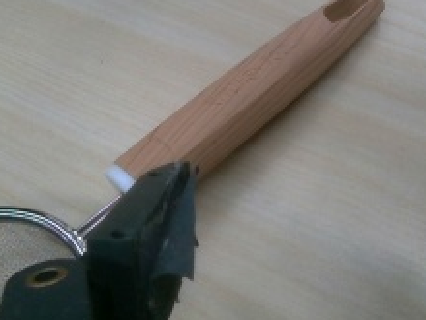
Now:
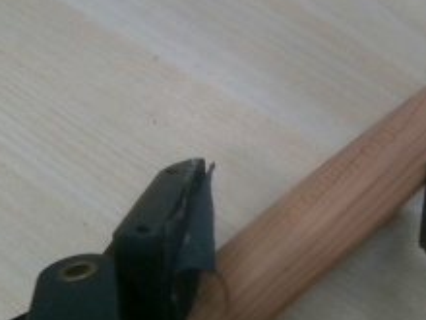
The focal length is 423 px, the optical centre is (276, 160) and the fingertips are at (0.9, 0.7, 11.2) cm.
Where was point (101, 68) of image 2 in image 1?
[62, 33]
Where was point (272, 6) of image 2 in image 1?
out of view
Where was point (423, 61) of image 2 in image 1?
[299, 3]
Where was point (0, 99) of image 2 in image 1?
out of view
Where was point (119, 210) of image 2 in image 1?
[74, 119]
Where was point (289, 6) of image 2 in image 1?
out of view
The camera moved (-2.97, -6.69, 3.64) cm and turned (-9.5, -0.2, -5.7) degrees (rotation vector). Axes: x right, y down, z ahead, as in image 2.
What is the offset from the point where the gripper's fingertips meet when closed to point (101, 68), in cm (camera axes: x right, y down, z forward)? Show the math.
Match in image 1: (62, 33)
Lens distortion: small
With the camera's turn undone = (62, 33) rotated by (9.5, 0.2, 5.7) degrees = (67, -71)
Parallax in y = -71 - 68 = -139 px
Pixels from centre = -71 - 160 = -231 px
Depth = (focal length * move down - pixels from centre * move ahead) / parallax = (423 * (-6.69) - (-231) * 3.64) / (-139) = (-2829.87 - (-840.84)) / (-139) = -1989.03 / (-139) = 14.3 cm
Right of the camera = (x - centre x) * depth / focal length = (101 - 276) * 14.3 / 423 = -5.9 cm
Down from the camera = (y - centre y) * depth / focal length = (68 - 160) * 14.3 / 423 = -3.1 cm
From the fingertips = (right, down, depth) - fingertips = (-5.9, -3.1, 14.3) - (0.9, 0.7, 11.2) = (-6.8, -3.8, 3.1) cm
Is that point where the fingertips would close? no
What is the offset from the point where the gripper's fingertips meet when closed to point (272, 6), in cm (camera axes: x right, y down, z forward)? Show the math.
Match in image 1: out of view, so can't triangulate
Depth by eye ≈ 14.6 cm
Right of the camera = (x - centre x) * depth / focal length = (272 - 276) * 14.6 / 423 = -0.1 cm
Down from the camera = (y - centre y) * depth / focal length = (6 - 160) * 14.6 / 423 = -5.3 cm
From the fingertips = (right, down, depth) - fingertips = (-0.1, -5.3, 14.6) - (0.9, 0.7, 11.2) = (-1.0, -6.0, 3.4) cm
Is that point where the fingertips would close? no
